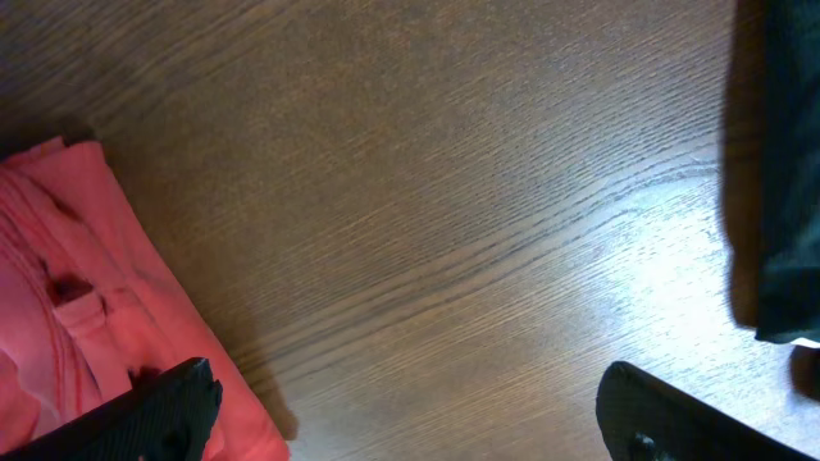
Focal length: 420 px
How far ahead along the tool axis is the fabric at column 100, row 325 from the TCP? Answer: Roughly 92 millimeters
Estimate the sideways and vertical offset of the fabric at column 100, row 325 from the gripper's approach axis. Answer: 152 millimeters to the left, then 57 millimeters down
